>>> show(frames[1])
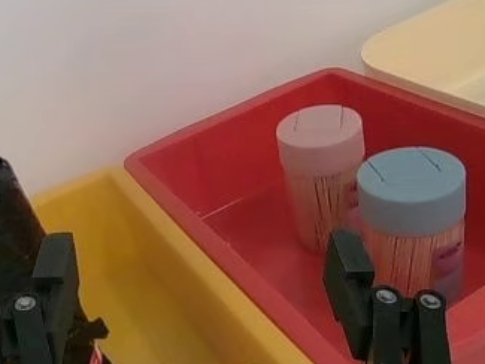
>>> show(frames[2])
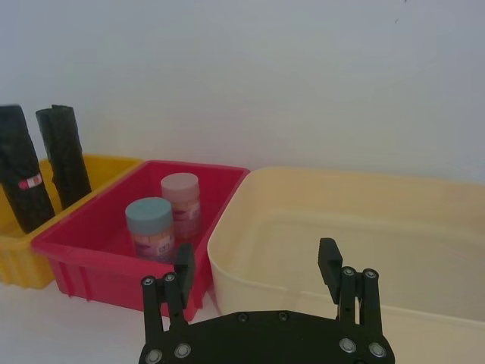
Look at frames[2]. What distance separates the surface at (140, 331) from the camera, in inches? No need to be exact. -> It's roughly 11 inches from the lens.
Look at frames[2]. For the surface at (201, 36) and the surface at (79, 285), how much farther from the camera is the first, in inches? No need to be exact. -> Something like 6 inches.
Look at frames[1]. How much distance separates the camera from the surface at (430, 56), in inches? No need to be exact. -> That's 20 inches.
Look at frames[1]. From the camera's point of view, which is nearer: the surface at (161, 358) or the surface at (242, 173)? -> The surface at (161, 358) is closer.
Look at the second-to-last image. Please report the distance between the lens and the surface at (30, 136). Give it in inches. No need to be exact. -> It's roughly 16 inches from the lens.
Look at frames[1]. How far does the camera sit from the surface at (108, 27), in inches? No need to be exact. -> Its depth is about 16 inches.
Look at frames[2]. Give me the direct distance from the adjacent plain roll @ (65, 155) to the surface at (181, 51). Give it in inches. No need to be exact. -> About 9 inches, straight-line.
